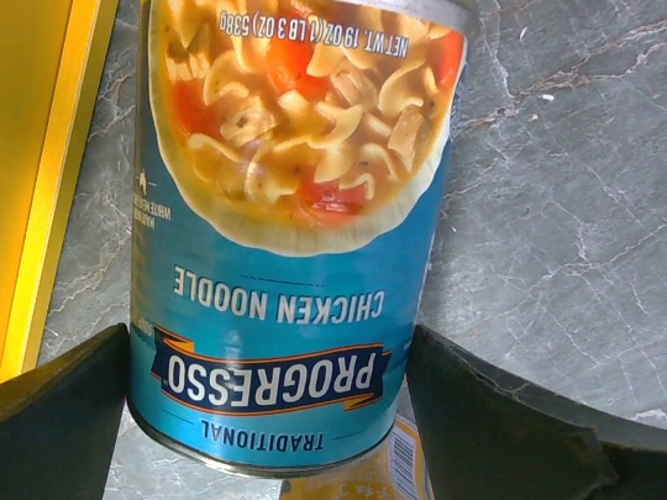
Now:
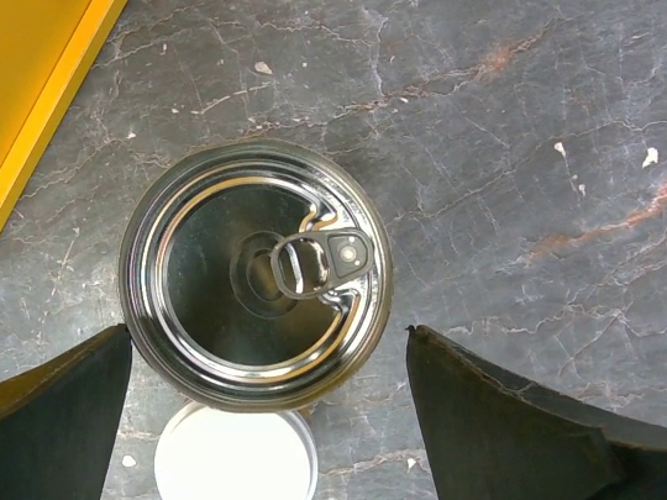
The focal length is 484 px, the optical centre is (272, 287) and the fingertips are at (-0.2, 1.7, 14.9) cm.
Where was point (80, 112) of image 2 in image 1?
[89, 200]
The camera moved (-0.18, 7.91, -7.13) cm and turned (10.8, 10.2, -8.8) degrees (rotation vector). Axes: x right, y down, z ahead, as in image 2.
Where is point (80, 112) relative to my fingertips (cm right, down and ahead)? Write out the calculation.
In image 1: (89, 200)
Lens distortion: small
With the camera's turn undone = (89, 200) rotated by (-10.8, -10.2, 8.8) degrees = (-2, 253)
Disparity in y = 253 - 112 = 141 px
Pixels from centre = 253 - 287 = -34 px
Depth = (focal length * move down - pixels from centre * move ahead) / disparity = (484 * 7.91 - (-34) * (-7.13)) / 141 = (3828.44 - 242.42) / 141 = 3586.02 / 141 = 25.4 cm
Right of the camera = (x - centre x) * depth / focal length = (80 - 272) * 25.4 / 484 = -10.1 cm
Down from the camera = (y - centre y) * depth / focal length = (112 - 287) * 25.4 / 484 = -9.2 cm
Offset = (right, down, depth) - fingertips = (-10.1, -9.2, 25.4) - (-0.2, 1.7, 14.9) = (-9.9, -10.9, 10.5) cm
Is that point where the fingertips would close? no
